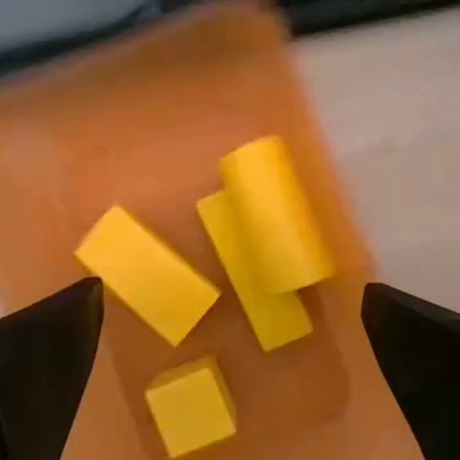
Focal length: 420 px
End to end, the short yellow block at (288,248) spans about 6 centimetres.
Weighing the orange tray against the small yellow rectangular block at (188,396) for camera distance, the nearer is the small yellow rectangular block.
